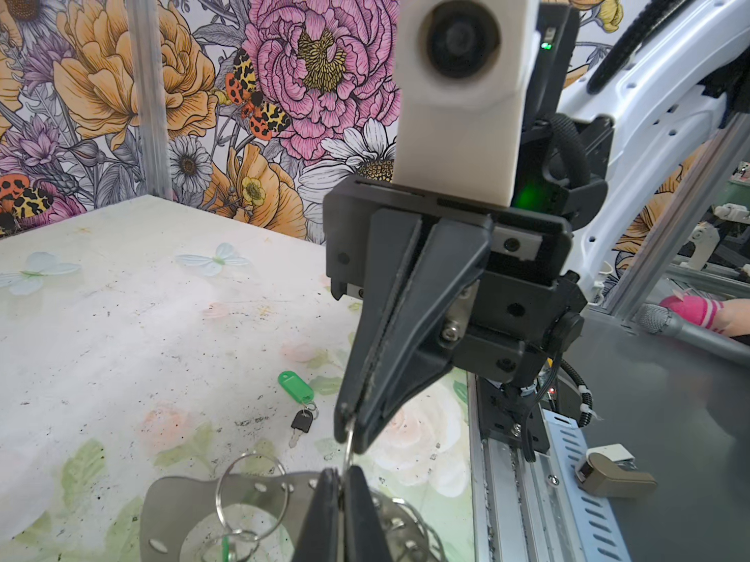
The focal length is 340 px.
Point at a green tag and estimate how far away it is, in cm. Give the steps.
Location: (299, 390)
Edge pixels: (281, 373), (311, 402)
Span in the image = sqrt((311 - 281)**2 + (402 - 373)**2) = 42 px
Actual span ~ 4.8 cm
Depth = focal length * actual span / span in the image = 340 * 4.8 / 42 = 38.9 cm
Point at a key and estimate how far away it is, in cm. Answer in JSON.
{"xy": [302, 420], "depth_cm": 34.4}
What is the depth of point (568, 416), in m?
0.42
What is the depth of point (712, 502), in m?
0.35
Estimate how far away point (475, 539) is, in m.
0.28
